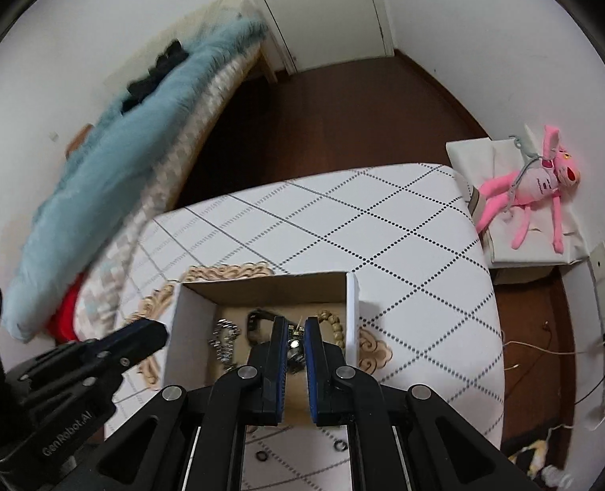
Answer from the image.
How far into the scene is the spot at (319,390), counting from the camera?
a. 14 cm b. 28 cm c. 7 cm d. 55 cm
c. 7 cm
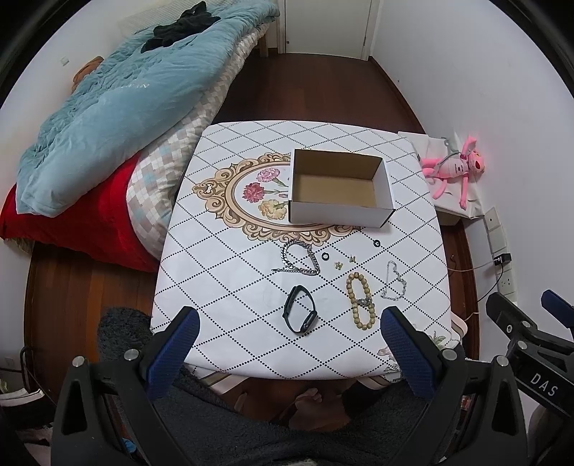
How far into the scene is the spot at (346,237), counting from the camera?
a. 160 cm b. 327 cm c. 78 cm d. 38 cm
d. 38 cm
